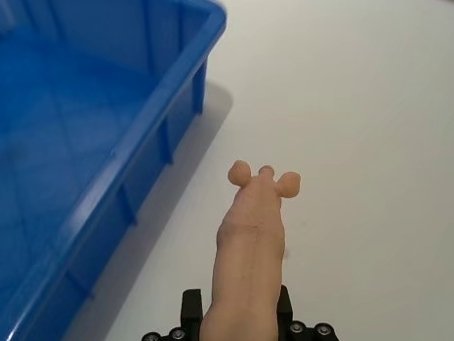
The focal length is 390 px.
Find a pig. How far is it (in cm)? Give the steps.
Location: (245, 251)
Edges: (214, 266), (282, 276)
Size in pixels = √((282 − 214)² + (276 − 266)²) = 69 px
Actual size ≈ 2.7 cm
Distance = focal length × actual size ÷ size in pixels = 390 × 2.7 ÷ 69 = 15.3 cm
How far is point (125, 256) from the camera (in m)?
0.22
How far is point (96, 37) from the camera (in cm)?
26.8
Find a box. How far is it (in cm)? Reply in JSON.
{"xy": [207, 18], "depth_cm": 22.0}
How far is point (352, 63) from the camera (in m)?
0.31
